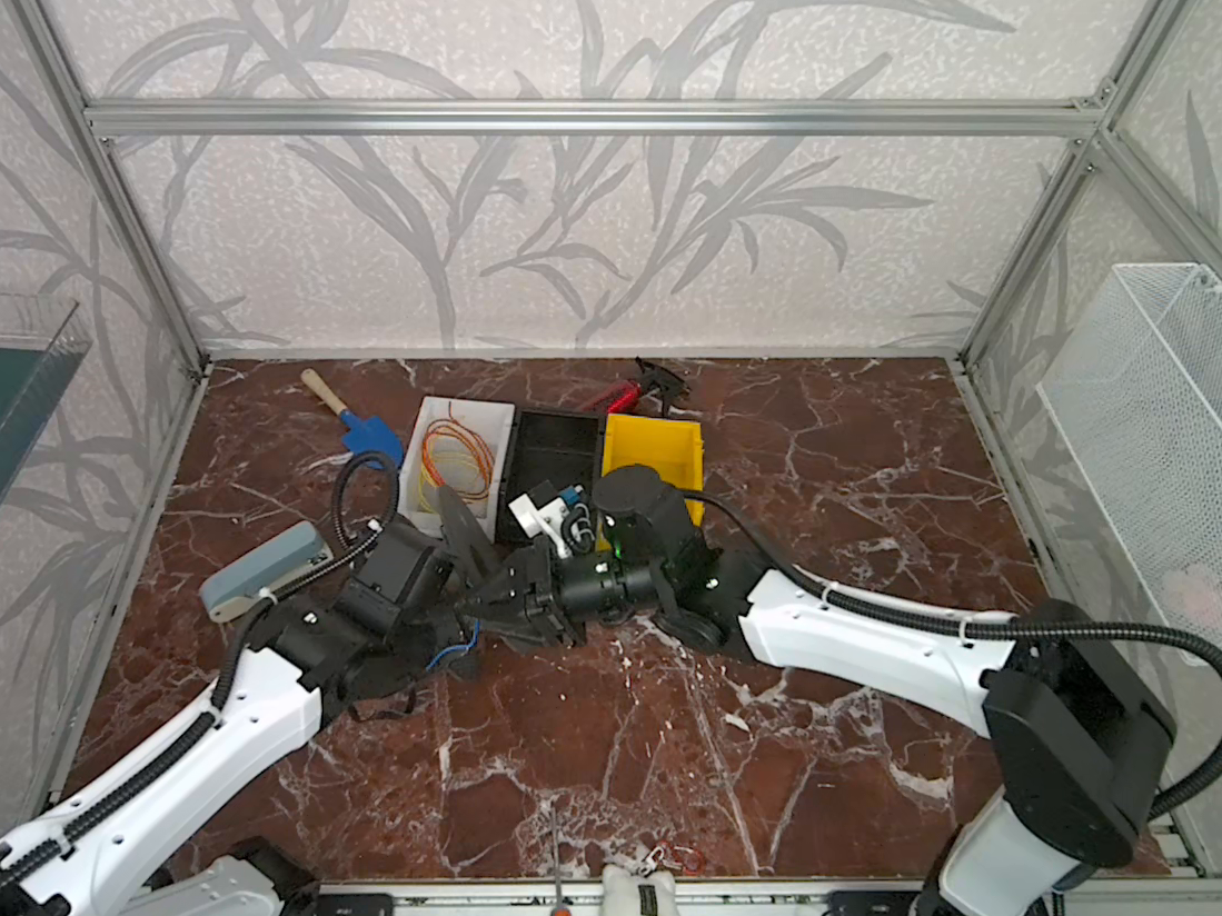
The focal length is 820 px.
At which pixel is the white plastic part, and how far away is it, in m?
(639, 912), 0.735 m
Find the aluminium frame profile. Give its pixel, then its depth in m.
(999, 120), 0.962 m
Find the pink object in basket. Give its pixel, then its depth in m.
(1194, 590), 0.745 m
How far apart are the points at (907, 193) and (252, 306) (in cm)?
93.0
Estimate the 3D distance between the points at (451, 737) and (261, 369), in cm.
63.2
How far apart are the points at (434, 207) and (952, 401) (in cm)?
79.1
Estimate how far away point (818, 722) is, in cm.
88.7
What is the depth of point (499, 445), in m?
1.038
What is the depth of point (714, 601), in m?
0.619
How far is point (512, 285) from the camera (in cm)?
119.1
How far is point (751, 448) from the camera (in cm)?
113.2
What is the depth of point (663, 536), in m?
0.630
